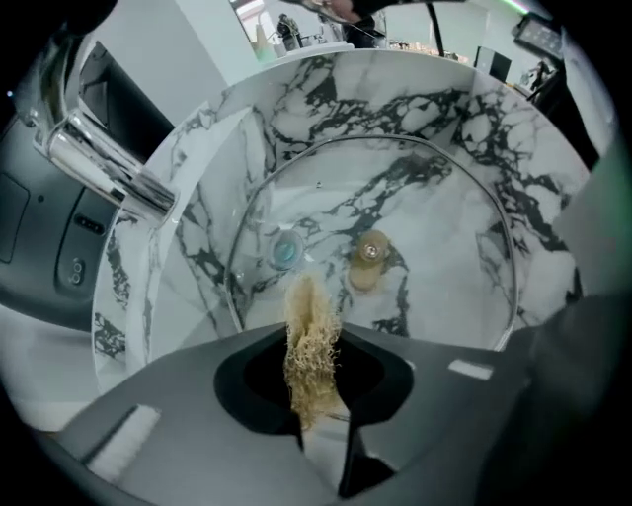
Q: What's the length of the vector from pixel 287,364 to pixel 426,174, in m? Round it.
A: 0.30
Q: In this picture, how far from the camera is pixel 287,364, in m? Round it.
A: 0.08
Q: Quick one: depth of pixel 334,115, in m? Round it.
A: 0.18
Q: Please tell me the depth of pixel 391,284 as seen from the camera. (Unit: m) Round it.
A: 0.16
